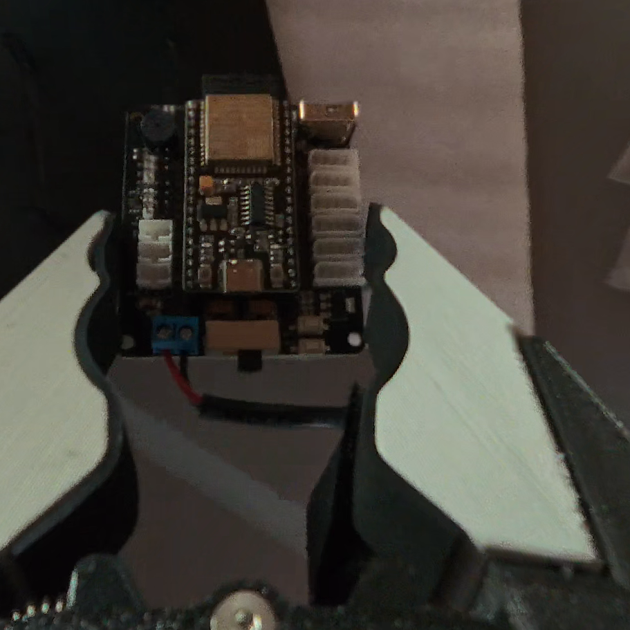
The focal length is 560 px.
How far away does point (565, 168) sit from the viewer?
0.748 ft

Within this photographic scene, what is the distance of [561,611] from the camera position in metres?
0.062

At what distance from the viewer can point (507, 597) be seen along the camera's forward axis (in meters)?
0.063

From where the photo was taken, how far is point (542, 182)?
0.226 metres

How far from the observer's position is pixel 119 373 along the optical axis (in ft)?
0.645

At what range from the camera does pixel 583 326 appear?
22.4cm

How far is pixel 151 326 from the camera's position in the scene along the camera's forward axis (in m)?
0.126

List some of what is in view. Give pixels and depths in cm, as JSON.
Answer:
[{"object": "black microcontroller board", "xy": [245, 229], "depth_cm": 12.5}, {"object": "black base plate", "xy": [32, 64], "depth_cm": 18.7}]

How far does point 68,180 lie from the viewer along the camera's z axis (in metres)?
0.187
